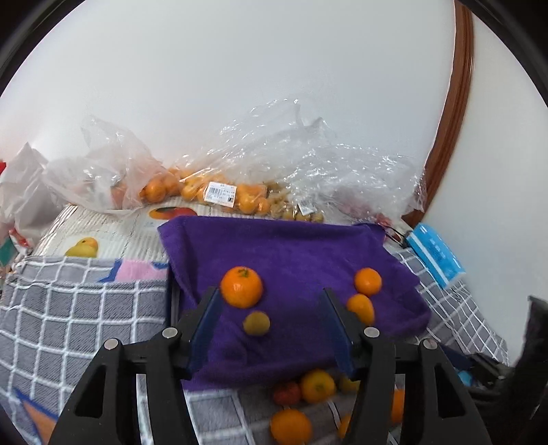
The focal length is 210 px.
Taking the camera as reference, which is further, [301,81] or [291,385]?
[301,81]

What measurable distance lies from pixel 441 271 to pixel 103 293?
1.860ft

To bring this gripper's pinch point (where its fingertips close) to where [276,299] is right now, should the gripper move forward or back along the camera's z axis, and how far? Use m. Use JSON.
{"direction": "forward", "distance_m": 0.105}

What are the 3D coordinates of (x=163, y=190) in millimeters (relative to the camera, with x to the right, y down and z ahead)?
(-195, -86, 342)

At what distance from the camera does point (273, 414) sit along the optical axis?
13.2 centimetres

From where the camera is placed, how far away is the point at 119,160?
20.6 centimetres

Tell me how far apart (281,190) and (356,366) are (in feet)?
1.170

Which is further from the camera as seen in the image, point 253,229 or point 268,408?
point 253,229

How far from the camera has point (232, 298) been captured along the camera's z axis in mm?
199

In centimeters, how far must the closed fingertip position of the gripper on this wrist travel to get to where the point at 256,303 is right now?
10.0

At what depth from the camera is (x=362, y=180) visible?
0.361m

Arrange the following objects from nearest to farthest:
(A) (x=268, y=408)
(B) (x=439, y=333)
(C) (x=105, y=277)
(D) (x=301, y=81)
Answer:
(A) (x=268, y=408) → (C) (x=105, y=277) → (B) (x=439, y=333) → (D) (x=301, y=81)

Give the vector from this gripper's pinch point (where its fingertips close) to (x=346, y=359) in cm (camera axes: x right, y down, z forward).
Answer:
(3.0, 1.4, -6.1)

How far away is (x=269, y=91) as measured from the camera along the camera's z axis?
0.348m

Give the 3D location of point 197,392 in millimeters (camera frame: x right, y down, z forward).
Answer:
(-61, 129, 133)

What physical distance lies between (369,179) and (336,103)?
0.202 metres

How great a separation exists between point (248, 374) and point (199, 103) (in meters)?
0.430

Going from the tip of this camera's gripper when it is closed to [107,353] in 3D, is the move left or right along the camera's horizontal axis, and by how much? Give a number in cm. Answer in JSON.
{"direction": "left", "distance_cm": 6.1}

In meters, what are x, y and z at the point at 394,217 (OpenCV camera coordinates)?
(0.326, -0.053, 0.488)

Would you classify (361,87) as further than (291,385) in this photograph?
Yes

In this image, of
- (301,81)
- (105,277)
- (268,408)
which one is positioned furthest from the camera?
(301,81)

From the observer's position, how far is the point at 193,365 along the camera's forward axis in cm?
6.4

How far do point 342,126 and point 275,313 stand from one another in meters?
0.435

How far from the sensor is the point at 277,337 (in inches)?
7.71

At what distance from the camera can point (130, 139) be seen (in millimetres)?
220

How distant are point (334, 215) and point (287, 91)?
10.94 inches

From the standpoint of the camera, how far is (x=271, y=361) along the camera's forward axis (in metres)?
0.171
